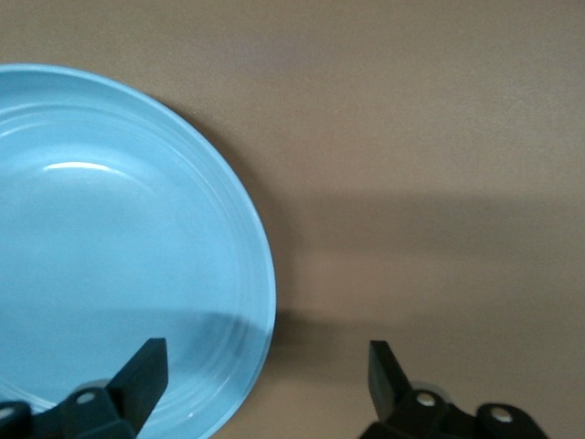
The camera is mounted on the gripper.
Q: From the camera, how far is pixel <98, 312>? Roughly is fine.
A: 18 cm.
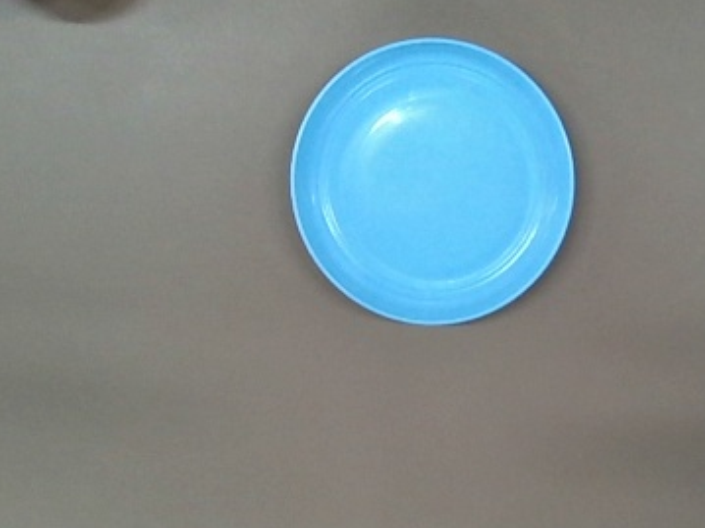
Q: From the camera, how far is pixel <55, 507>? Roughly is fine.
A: 65 cm.
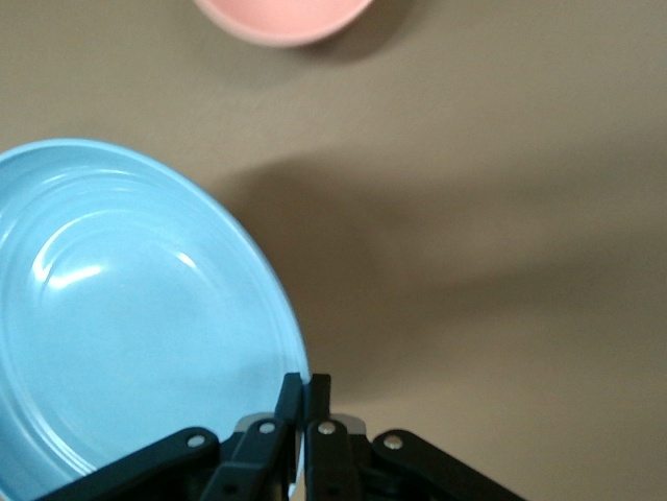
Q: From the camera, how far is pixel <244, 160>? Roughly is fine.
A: 31 cm.
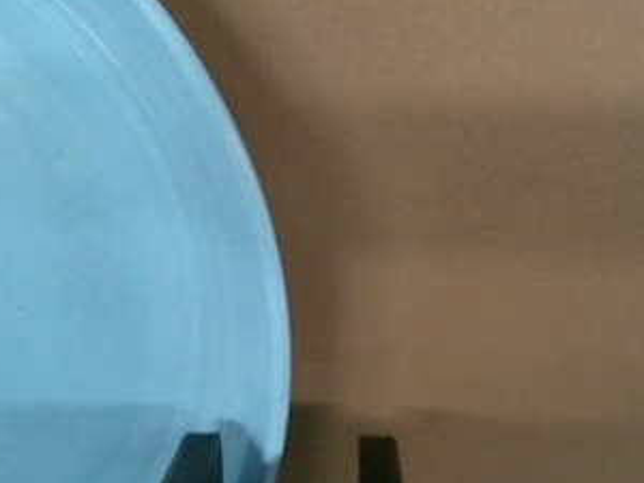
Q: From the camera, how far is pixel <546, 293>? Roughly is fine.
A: 17 cm.
